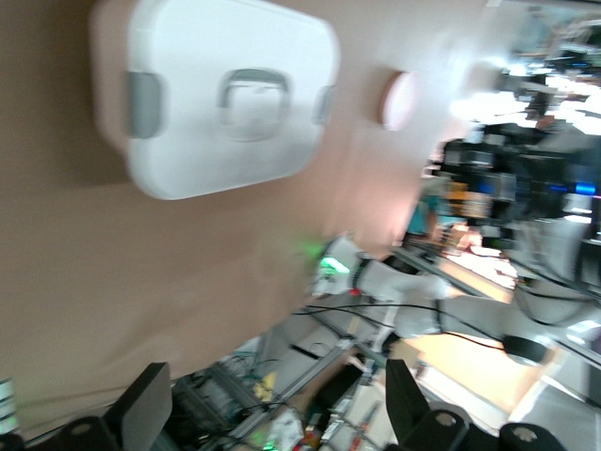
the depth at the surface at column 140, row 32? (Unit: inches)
13.4 inches.
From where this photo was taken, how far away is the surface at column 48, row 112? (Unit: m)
Around 0.441 meters.
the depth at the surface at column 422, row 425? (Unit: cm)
It's roughly 10.2 centimeters from the lens.
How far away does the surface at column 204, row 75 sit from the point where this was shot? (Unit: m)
0.406 meters from the camera.
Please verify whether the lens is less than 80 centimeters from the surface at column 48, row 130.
yes
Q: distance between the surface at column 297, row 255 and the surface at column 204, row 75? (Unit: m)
About 0.750 meters apart.
